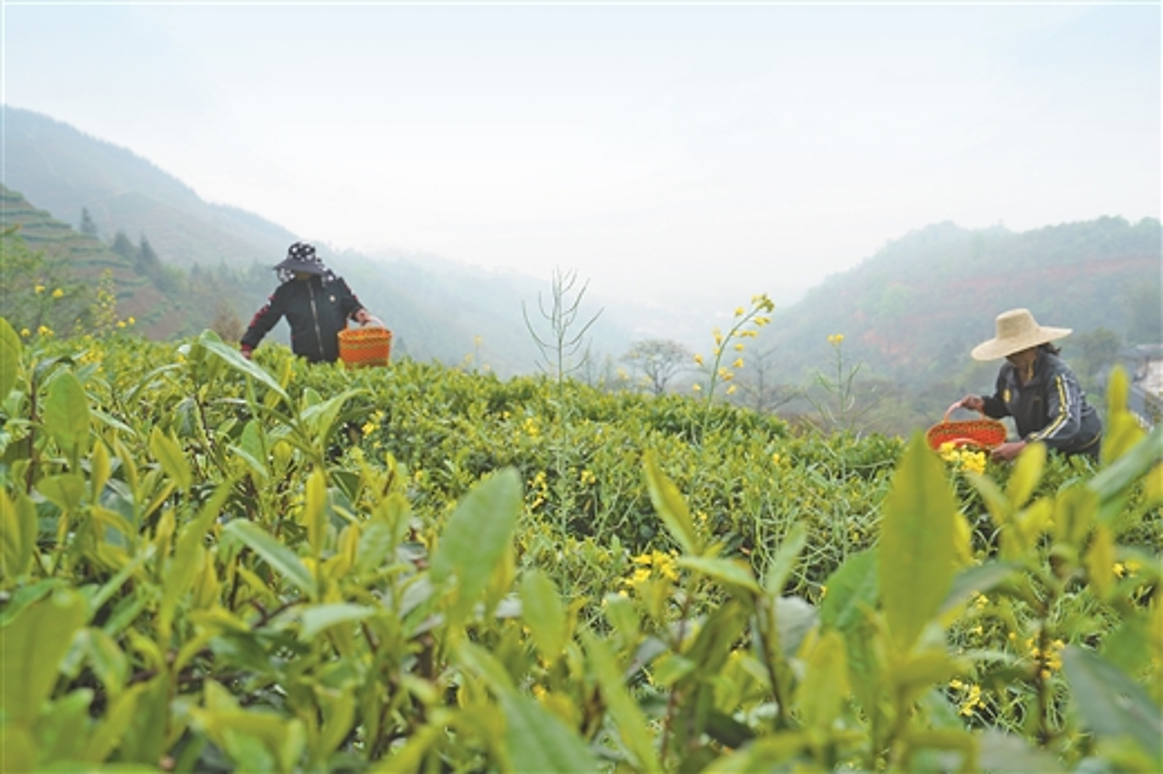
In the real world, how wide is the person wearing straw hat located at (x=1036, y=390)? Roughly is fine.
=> approximately 42 centimeters
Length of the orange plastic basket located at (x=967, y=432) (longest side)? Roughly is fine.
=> approximately 32 centimeters
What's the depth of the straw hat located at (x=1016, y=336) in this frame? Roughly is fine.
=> approximately 413 centimeters
